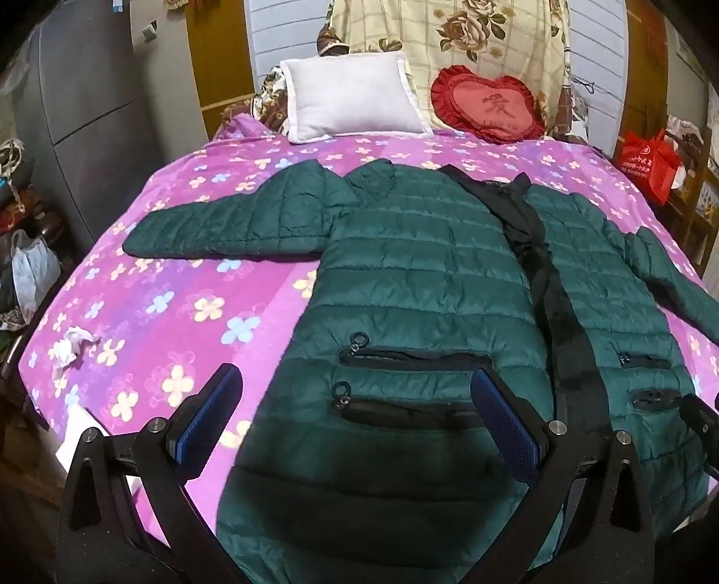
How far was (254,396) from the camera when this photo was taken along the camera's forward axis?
20.4 centimetres

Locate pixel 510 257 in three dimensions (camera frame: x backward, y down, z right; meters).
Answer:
(-0.266, -0.039, 0.168)

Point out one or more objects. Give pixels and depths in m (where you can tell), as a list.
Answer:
- crumpled tissue [72, 348]
- pink flowered sheet [189, 288]: 0.297 m
- red heart cushion [488, 108]: 0.748 m
- white pillow [351, 97]: 0.651 m
- red bag [647, 162]
- dark green quilted jacket [418, 270]: 0.252 m

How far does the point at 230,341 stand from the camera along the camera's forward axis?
243mm

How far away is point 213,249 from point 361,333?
233 millimetres

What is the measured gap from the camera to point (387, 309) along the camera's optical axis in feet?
0.73

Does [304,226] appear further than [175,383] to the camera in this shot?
Yes

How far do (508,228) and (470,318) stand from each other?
174mm

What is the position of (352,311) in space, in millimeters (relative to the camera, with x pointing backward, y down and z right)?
(-223, 14, -3)

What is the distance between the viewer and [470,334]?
196 mm

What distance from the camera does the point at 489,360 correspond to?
0.583 feet

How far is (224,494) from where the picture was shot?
5.11 inches

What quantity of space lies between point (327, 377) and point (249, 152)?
0.69 m

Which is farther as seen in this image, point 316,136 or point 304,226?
point 316,136

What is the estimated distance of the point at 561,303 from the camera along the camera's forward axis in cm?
21.3

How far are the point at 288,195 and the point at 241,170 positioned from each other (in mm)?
322

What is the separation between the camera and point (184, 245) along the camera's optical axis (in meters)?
0.33

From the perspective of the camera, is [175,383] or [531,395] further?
[175,383]
